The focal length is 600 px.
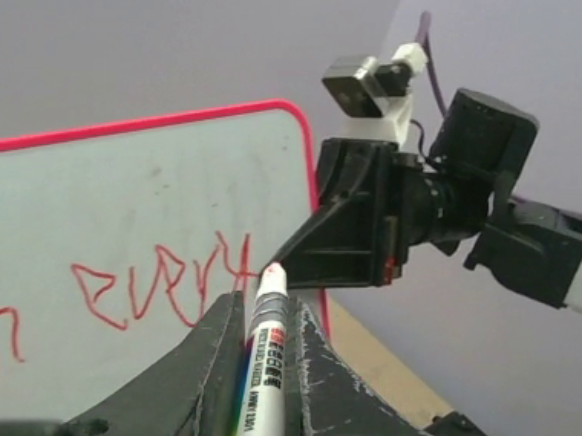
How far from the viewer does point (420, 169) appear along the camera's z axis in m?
0.40

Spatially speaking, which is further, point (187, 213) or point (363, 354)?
point (363, 354)

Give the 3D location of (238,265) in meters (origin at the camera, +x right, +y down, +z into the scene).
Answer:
(-0.033, 0.029, 0.371)

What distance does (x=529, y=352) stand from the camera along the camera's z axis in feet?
2.88

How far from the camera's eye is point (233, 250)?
1.207 feet

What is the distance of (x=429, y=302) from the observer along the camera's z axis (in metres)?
0.99

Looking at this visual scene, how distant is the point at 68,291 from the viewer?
315 mm

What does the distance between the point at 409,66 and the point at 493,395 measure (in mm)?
681

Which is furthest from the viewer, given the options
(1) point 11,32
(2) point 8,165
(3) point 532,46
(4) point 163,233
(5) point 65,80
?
(3) point 532,46

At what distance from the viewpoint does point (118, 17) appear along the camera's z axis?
0.71 m

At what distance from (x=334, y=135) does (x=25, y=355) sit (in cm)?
83.4

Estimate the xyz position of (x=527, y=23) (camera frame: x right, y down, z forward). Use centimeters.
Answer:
(33.7, -27.7, 83.6)

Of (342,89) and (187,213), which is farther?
(342,89)

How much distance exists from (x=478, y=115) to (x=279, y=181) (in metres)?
0.17

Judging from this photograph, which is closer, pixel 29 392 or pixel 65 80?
pixel 29 392

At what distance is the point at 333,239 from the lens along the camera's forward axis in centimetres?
39.2

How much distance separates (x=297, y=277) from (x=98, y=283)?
12.4 centimetres

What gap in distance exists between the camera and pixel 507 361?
901mm

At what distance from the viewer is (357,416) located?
8.0 centimetres

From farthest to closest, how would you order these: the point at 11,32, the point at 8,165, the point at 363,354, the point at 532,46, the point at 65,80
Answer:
1. the point at 363,354
2. the point at 532,46
3. the point at 65,80
4. the point at 11,32
5. the point at 8,165

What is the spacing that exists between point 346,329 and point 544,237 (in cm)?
61.1

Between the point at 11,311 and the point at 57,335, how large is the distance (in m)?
0.03

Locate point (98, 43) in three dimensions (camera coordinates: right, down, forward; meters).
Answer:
(-0.230, -0.209, 0.712)
